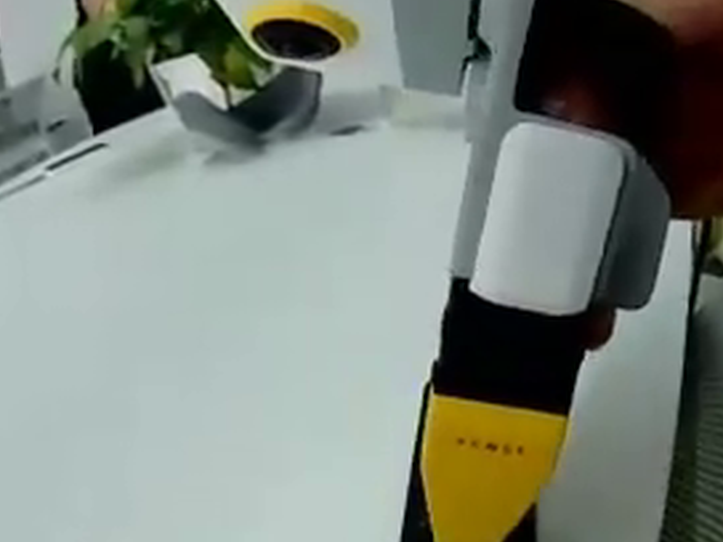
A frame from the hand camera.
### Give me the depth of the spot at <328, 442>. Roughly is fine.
0.19 m.

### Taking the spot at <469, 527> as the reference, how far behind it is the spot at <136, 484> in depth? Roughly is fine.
0.09 m.

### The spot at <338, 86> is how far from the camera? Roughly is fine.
1.00 m.

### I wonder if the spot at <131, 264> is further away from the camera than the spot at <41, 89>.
No.

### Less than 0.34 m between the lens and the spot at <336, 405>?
Yes.

